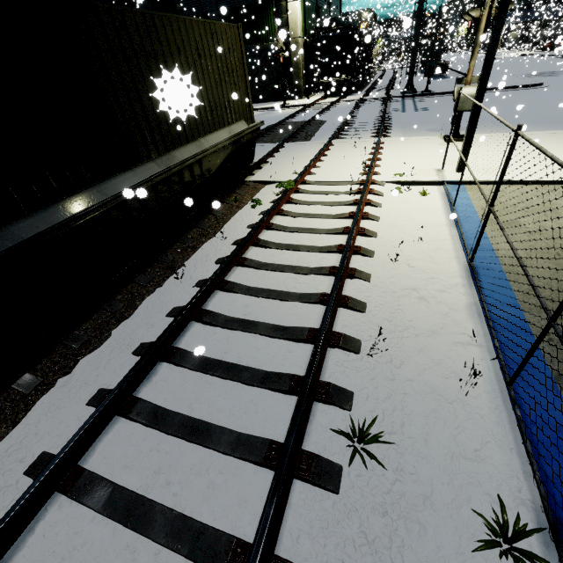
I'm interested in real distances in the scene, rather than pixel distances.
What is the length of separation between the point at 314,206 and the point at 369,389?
209 inches

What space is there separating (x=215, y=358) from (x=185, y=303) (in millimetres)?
1364

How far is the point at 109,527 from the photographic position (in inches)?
96.5

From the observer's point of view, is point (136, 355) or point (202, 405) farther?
point (136, 355)

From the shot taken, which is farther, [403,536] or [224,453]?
[224,453]

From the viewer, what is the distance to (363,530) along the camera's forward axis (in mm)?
2285

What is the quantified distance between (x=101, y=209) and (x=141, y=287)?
150 centimetres

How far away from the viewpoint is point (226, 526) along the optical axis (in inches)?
92.7

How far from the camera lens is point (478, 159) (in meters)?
8.83

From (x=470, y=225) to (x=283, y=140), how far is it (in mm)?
10086

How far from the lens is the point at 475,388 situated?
125 inches

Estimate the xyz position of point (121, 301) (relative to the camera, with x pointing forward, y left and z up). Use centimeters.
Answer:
(508, 288, -36)

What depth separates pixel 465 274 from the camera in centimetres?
473

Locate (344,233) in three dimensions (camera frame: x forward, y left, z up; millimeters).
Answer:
(5996, -1340, 1021)

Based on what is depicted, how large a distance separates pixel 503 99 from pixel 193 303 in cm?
2415

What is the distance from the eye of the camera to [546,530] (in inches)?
86.9

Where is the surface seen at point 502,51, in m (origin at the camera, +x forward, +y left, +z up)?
(70.31, -55.26, 57.46)

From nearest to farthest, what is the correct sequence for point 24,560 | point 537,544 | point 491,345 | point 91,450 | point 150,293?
point 537,544, point 24,560, point 91,450, point 491,345, point 150,293

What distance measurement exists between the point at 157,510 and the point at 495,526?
9.21 ft

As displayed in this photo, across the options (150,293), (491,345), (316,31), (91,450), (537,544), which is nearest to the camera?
(537,544)

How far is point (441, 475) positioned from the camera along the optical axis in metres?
2.56

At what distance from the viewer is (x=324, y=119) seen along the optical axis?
1925cm

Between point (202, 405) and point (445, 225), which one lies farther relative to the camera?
point (445, 225)
